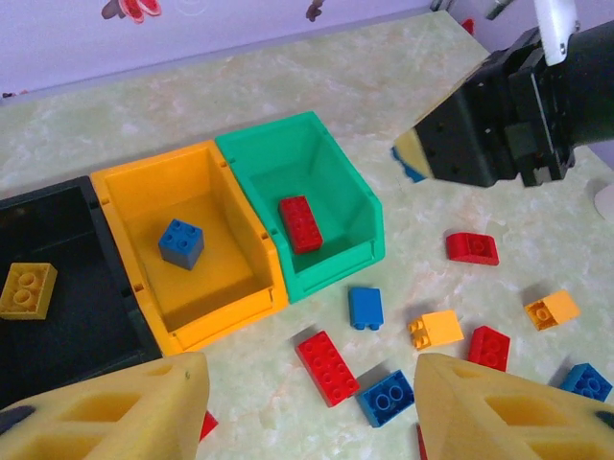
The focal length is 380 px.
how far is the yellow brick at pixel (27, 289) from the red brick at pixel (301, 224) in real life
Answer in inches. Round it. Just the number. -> 10
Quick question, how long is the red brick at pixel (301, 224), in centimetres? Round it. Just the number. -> 7
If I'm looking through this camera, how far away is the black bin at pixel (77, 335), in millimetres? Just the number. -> 343
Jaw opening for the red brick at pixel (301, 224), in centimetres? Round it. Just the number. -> 3
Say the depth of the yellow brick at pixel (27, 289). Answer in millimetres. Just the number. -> 333
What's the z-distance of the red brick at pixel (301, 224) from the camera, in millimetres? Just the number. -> 421
